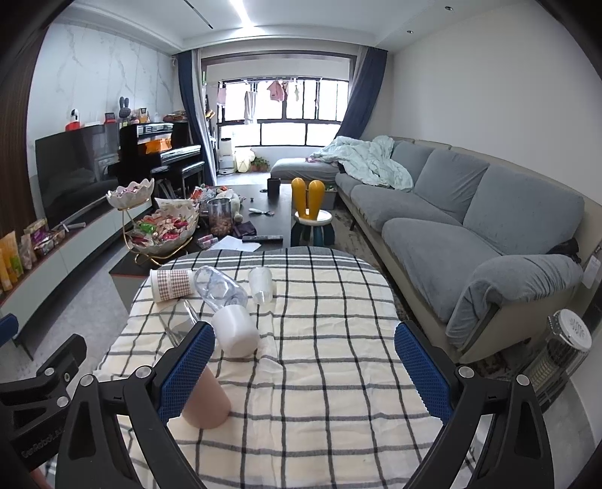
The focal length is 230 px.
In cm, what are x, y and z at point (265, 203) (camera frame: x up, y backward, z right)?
(32.8, -133.4, -22.6)

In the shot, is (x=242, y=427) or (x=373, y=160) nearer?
(x=242, y=427)

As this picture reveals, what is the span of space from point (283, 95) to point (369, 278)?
4260 mm

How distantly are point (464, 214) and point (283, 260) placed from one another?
1400 millimetres

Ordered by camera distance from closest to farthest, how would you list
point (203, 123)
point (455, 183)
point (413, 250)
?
point (413, 250), point (455, 183), point (203, 123)

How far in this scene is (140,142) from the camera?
72.03 inches

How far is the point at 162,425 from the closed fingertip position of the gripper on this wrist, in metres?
0.096

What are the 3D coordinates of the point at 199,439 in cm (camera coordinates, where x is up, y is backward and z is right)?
(-23.9, -21.5, -13.9)

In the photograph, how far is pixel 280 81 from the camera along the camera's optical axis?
337.8 centimetres

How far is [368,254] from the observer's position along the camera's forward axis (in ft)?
5.518

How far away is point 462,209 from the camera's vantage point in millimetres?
1313

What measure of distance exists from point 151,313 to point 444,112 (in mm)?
2699

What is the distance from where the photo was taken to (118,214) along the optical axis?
1.563m

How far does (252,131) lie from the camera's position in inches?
170.30

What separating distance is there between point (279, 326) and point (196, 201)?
2.928ft

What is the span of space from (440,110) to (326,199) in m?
1.670

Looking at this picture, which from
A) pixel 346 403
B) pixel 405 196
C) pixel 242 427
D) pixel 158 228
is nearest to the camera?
pixel 242 427

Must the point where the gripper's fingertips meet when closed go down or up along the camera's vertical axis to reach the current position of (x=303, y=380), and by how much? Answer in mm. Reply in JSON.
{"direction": "down", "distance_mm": 147}

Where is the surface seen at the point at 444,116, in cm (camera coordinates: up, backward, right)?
(144.8, -170.5, 142.7)

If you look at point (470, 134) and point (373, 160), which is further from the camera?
point (373, 160)

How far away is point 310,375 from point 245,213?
1.004 m

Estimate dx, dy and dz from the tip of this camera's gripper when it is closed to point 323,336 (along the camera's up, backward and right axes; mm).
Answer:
(-102, -269, 34)

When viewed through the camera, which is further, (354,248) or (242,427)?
(354,248)

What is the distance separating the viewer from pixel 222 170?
4.561 meters

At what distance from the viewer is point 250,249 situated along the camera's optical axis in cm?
82.7

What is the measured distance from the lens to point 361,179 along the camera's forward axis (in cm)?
191.8

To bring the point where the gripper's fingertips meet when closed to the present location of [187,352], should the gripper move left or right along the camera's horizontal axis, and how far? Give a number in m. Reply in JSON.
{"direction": "left", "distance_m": 0.048}
